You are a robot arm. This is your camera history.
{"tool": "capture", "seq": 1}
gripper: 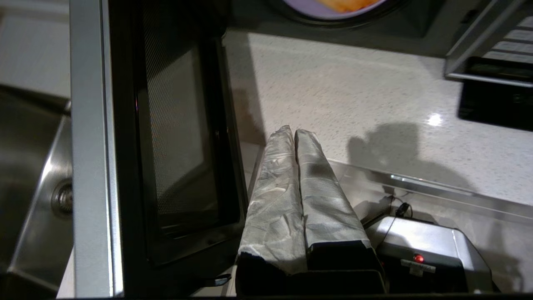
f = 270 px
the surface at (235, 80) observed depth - 0.465 meters
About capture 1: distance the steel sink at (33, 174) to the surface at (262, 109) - 0.720 meters
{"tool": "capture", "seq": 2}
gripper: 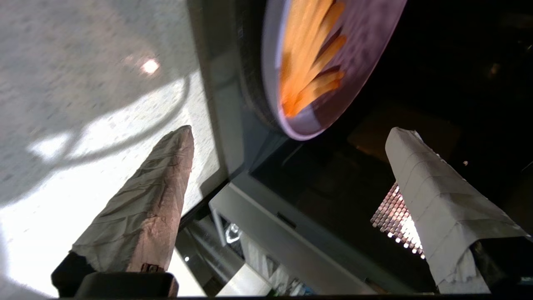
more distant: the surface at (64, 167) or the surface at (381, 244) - the surface at (381, 244)
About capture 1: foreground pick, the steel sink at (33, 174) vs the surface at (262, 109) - the surface at (262, 109)
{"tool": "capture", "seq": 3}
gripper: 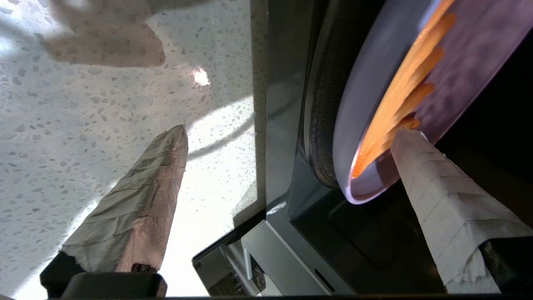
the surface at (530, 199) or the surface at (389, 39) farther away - the surface at (530, 199)
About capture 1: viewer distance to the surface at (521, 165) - 0.363 meters
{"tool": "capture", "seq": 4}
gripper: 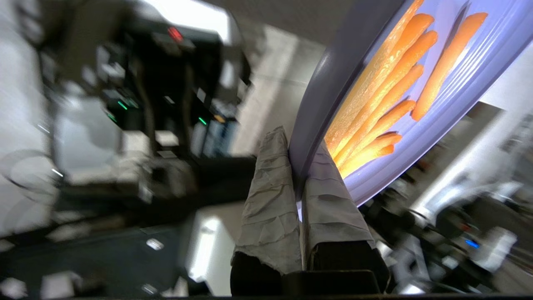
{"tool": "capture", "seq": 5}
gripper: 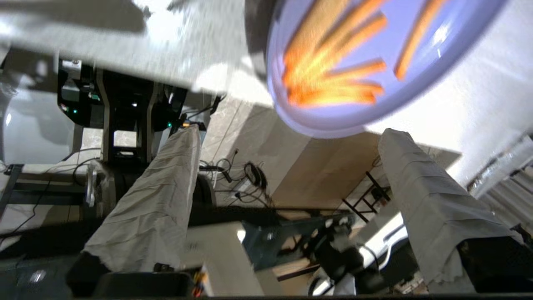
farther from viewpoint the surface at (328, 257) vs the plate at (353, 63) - the surface at (328, 257)
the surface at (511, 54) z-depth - 0.399 meters
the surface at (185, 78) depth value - 0.181 meters
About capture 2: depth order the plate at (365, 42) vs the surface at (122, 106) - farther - the plate at (365, 42)
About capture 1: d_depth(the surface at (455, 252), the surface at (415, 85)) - 0.457 meters
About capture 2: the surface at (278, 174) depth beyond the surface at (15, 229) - 0.090 meters
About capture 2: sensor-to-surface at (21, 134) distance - 0.151 meters
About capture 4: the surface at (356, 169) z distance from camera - 0.214 meters
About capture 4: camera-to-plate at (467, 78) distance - 0.194 meters
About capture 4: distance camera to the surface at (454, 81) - 0.196 meters
